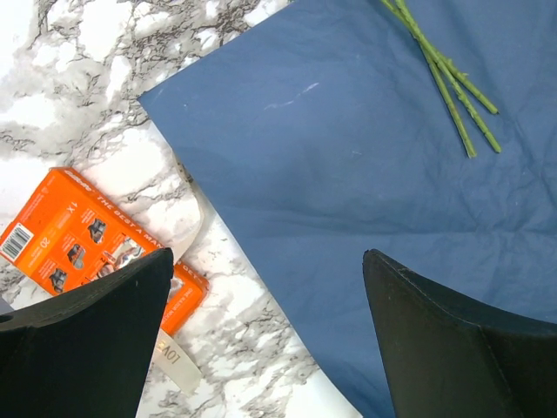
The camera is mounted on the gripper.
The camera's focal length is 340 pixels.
- What advance is still needed to bring the fingertips level with the blue wrapping paper sheet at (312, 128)? Report lengths in cm. Roughly is fine.
- 17 centimeters
- Ignoring left-right and up-down, how far ahead of the fingers along the approach axis is the orange box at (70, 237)? Report lengths in cm. Roughly is fine.
- 10 centimeters
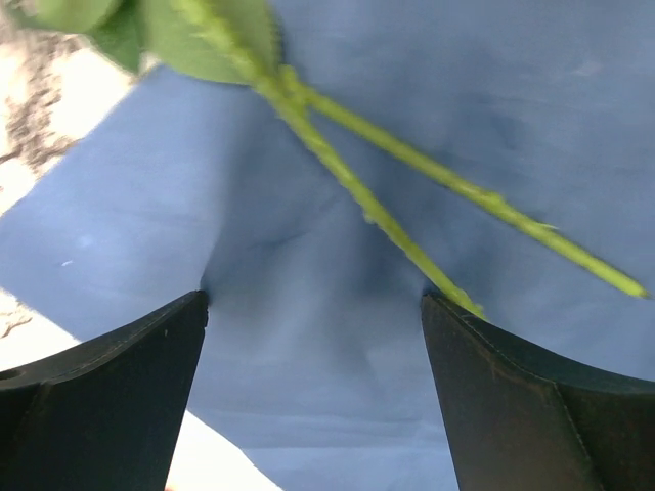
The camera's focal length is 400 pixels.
- What advance is still needed to bring the fingertips level with the long green leafy stem at (232, 58)? Report lengths in cm. Roughly is fine.
- 4 centimeters
- Ignoring left-right and up-down, how far ahead of the fingers along the approach axis is the blue wrapping paper sheet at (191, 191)? Report lengths in cm. Roughly is fine.
- 3 centimeters
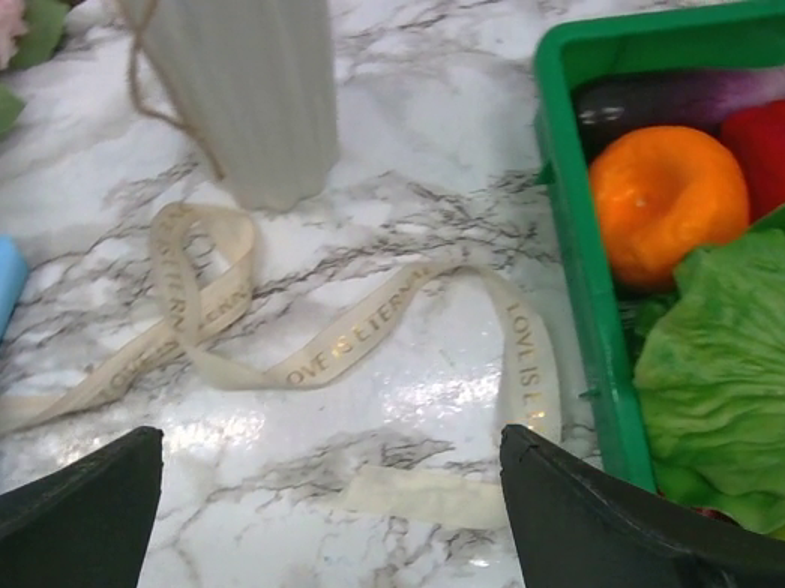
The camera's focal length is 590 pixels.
- What advance is still needed to bring the fingertips level with the beige printed ribbon at (195, 314)? Report lengths in cm. Roughly is fine.
- 15 centimeters
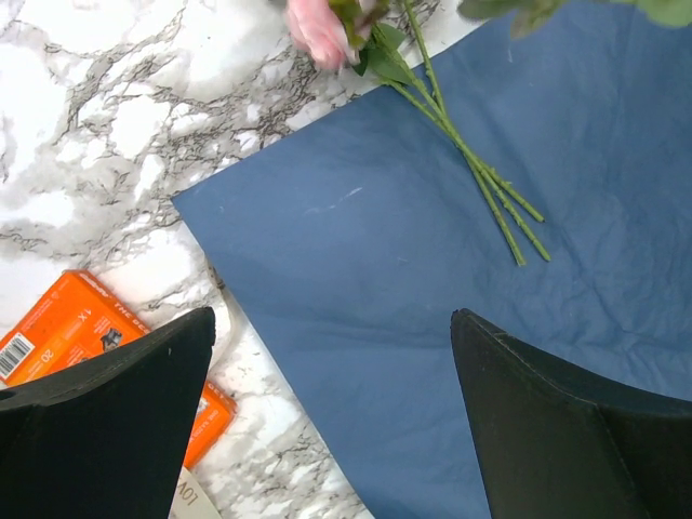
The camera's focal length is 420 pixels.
- What advance is still needed to bring the fingertips level with the orange box at (78, 321)? Report lengths in cm. Roughly is fine.
- 10 centimeters
